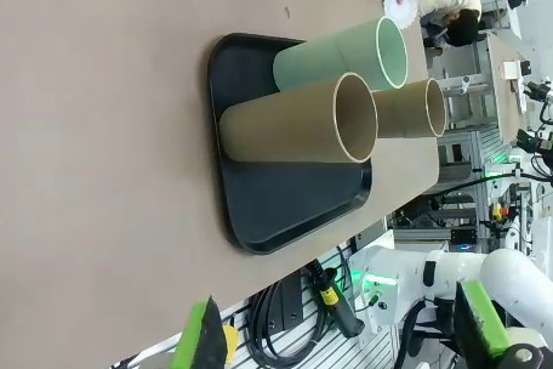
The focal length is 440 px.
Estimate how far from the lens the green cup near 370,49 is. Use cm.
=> 47.8 cm.
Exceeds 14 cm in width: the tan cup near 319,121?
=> No.
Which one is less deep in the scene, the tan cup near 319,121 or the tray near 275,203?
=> The tan cup.
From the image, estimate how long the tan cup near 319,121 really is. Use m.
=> 0.167 m.
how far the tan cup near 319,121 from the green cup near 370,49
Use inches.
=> 5.2 in.
